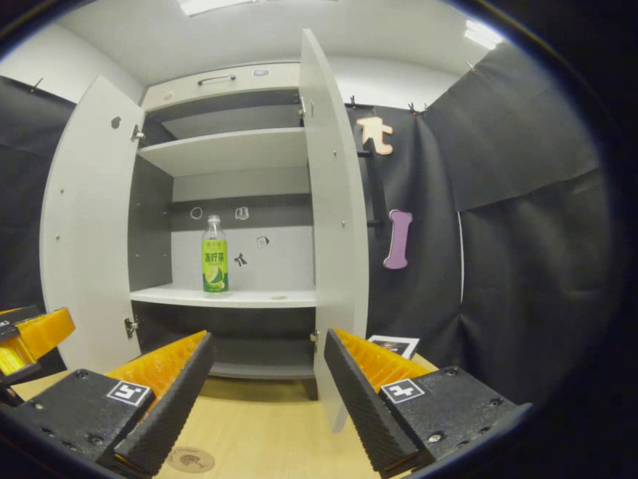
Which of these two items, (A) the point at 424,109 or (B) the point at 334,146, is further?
(A) the point at 424,109

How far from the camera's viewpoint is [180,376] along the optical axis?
0.245 ft

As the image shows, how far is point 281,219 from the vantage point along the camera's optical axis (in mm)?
743

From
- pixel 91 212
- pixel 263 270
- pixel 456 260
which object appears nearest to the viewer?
pixel 91 212

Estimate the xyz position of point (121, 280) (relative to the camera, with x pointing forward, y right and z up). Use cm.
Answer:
(38.7, -45.0, -11.2)

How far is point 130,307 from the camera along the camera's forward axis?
0.405 metres

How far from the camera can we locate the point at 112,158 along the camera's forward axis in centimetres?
33.5

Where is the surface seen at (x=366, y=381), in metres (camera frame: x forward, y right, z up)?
(0.086, 0.026, -0.071)

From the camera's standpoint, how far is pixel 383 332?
98.7 centimetres

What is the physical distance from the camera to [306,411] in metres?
0.392

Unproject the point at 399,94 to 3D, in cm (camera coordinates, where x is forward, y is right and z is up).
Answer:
(121.6, 62.0, 108.3)

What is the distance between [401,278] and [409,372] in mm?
967

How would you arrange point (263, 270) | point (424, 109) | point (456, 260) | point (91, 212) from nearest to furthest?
point (91, 212)
point (263, 270)
point (456, 260)
point (424, 109)

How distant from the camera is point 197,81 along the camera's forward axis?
45.4 centimetres

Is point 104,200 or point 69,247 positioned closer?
point 69,247

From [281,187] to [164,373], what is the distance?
72.6cm

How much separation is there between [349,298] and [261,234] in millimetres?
561

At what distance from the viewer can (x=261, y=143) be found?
543 millimetres

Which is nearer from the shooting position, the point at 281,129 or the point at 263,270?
the point at 281,129

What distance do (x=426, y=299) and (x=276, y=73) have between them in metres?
1.153

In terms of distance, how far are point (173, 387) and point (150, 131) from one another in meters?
0.732

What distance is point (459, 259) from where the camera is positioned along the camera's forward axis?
984 mm

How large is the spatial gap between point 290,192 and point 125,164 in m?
0.513
